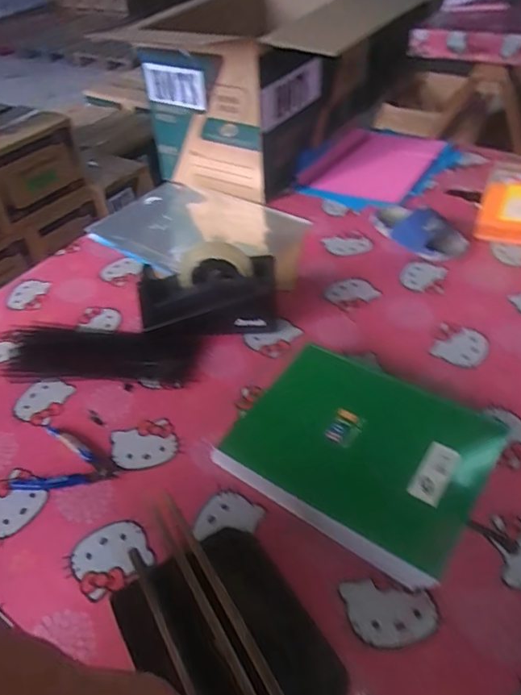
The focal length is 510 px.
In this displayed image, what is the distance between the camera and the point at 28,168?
1972 mm

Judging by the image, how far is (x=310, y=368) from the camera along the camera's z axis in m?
0.624

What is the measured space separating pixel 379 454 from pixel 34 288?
2.219ft

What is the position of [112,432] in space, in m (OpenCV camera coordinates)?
(-0.192, 0.110, 0.647)

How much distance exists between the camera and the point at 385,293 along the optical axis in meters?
0.852

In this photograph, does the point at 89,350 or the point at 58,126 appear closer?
the point at 89,350

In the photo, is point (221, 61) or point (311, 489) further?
point (221, 61)

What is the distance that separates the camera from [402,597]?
0.495 m

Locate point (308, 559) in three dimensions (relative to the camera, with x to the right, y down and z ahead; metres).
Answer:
(0.048, 0.215, 0.519)

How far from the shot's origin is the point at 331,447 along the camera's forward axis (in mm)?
571

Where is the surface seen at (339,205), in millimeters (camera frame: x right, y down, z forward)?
(163, -296, 1070)

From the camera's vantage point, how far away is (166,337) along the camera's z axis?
762 mm

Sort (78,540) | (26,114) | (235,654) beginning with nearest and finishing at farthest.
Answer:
(235,654) < (78,540) < (26,114)

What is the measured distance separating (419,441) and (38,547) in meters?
0.434

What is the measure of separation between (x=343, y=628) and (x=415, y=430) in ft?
0.715

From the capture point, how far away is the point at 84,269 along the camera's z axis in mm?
919

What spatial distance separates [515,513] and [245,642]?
33.9cm

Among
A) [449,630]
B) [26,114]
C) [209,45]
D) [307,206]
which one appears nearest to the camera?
[449,630]

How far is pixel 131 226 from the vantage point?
1.032 m

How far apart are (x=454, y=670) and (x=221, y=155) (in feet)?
3.053

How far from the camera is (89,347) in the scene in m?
0.766

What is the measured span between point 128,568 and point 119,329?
1.280 ft

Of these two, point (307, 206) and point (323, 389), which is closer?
point (323, 389)
